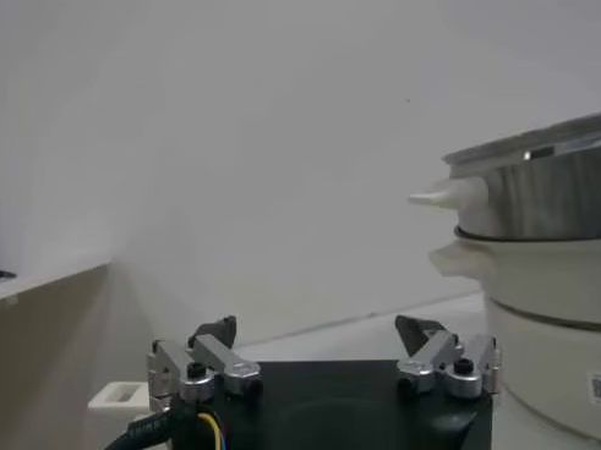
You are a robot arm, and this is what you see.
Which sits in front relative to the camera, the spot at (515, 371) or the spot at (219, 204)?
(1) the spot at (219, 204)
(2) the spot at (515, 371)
2
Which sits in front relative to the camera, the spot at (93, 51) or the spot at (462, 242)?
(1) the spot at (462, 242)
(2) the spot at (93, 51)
1
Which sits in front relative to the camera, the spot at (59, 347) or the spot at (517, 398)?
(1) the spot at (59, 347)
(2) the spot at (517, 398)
2
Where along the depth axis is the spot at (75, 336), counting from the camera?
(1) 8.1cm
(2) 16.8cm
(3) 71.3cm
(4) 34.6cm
3
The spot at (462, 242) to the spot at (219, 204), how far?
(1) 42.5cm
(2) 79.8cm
1
